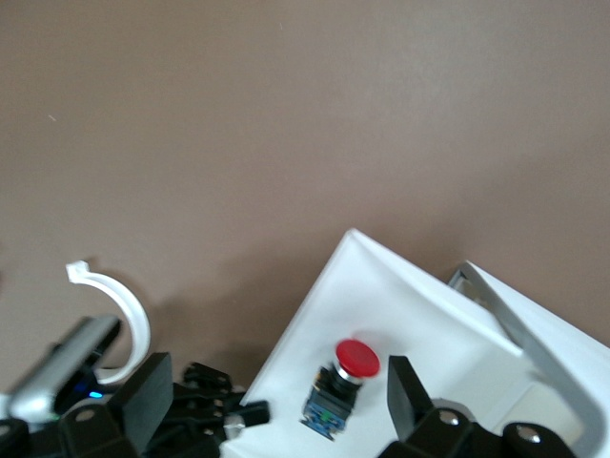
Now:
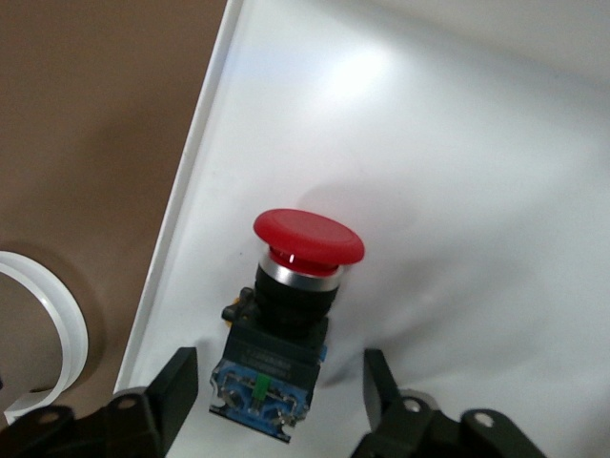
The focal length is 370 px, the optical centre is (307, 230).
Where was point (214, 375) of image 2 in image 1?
moved
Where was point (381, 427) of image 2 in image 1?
on the gripper
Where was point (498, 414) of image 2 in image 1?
on the gripper
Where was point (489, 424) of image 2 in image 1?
on the gripper
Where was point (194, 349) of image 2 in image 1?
on the gripper
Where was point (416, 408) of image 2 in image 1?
on the gripper
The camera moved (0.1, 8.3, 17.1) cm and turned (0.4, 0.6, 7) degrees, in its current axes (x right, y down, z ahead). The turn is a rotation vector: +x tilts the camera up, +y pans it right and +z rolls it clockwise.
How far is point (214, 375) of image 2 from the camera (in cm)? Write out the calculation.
In image 1: it moved, so can't triangulate
Estimated depth: about 13.9 cm
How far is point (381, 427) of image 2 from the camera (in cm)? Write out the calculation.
In image 1: it moves with the camera, so can't triangulate
Estimated depth: about 10.0 cm
